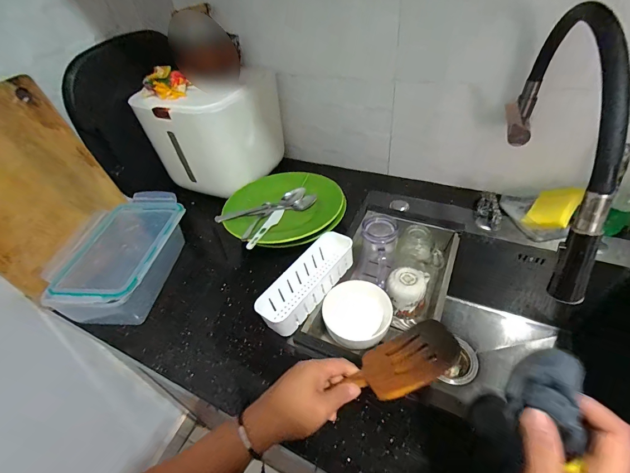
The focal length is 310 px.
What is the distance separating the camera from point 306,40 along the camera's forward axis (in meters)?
0.682

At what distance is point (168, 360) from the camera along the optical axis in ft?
1.629

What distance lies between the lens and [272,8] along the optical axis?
65.7 cm

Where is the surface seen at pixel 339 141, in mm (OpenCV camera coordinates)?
(62, -241, 799)

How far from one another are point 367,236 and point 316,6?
48.3cm

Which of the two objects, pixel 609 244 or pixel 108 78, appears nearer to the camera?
pixel 609 244

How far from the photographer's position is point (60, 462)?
762mm

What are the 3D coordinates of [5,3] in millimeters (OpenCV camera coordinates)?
(-453, -341, 459)

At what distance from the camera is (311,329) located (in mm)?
516

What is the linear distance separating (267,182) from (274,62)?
26.6cm

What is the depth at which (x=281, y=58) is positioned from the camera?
70.3 cm

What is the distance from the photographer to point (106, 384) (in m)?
0.813

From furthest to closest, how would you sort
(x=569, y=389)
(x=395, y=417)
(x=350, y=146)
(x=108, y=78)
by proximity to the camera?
(x=350, y=146)
(x=108, y=78)
(x=395, y=417)
(x=569, y=389)

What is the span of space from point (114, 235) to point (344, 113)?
0.561 m

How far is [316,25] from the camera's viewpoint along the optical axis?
659 mm

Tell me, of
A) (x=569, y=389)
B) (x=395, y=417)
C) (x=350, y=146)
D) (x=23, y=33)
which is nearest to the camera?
(x=569, y=389)

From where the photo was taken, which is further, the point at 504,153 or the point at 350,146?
the point at 350,146

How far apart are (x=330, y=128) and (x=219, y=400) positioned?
2.078 ft

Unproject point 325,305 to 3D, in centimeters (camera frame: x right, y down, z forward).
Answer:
(1.8, 11.8, 53.2)

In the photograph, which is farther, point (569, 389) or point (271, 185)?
point (271, 185)

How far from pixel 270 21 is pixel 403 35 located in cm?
28.7

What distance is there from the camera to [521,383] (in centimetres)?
24.8

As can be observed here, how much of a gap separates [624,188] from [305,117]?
0.640m
